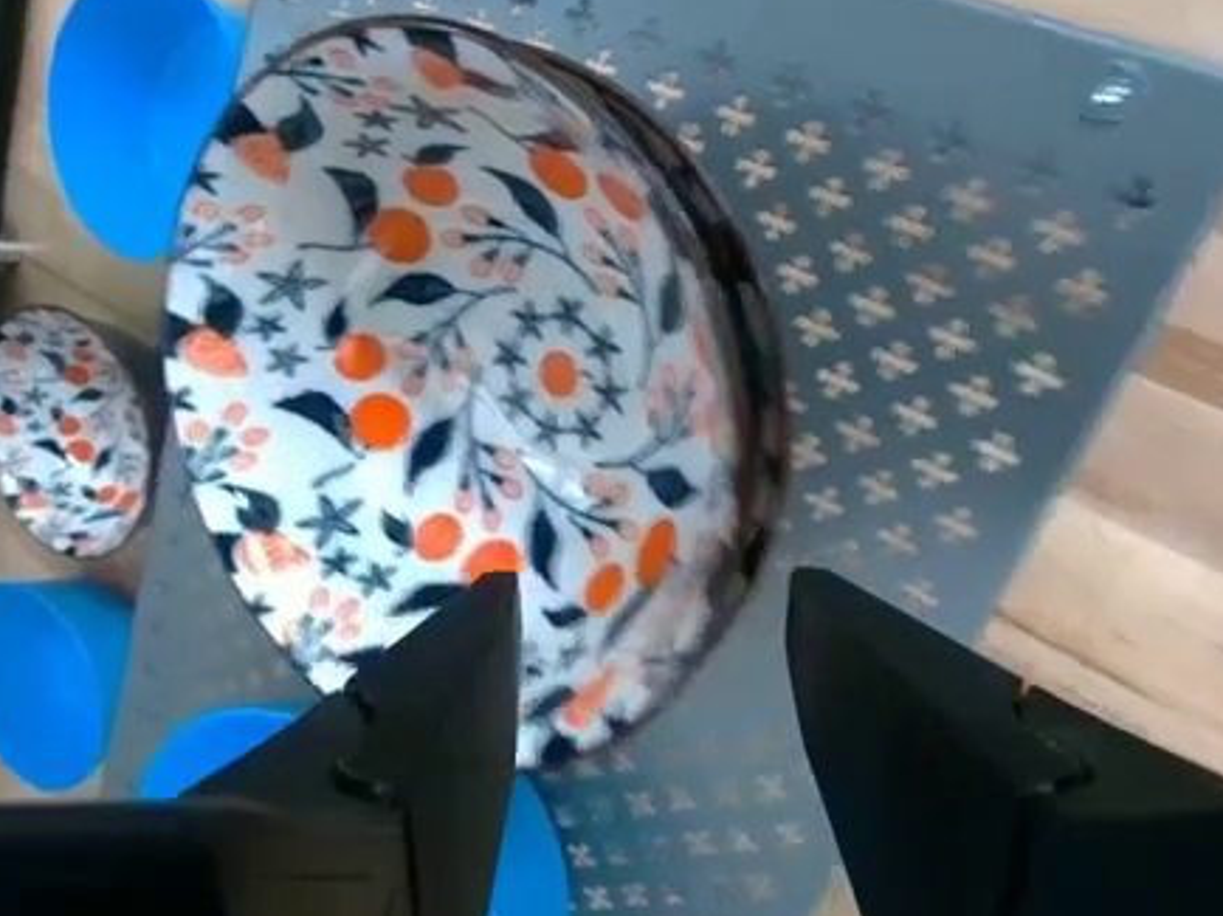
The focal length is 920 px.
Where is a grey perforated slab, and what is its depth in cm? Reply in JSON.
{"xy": [976, 162], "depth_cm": 16.2}
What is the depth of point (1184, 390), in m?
0.27
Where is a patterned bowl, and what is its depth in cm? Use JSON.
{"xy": [477, 387], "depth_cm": 19.3}
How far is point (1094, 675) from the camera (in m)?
0.29
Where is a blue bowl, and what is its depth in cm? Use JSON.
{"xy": [145, 66], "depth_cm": 41.4}
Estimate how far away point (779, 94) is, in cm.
17.7
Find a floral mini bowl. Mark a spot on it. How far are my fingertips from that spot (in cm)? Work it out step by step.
Where the fingertips would meet: pixel (660, 609), depth ~ 10.9 cm
Floral mini bowl: pixel (69, 429), depth ~ 47.3 cm
Ahead = object depth - fingertip depth = 47.3 - 10.9 = 36.4 cm
Right of the fingertips ~ -27.1 cm
Down from the fingertips ~ -3.1 cm
Total distance = sqrt(ahead**2 + right**2 + down**2) = sqrt(36.4**2 + (-27.1)**2 + (-3.1)**2) = 45.5 cm
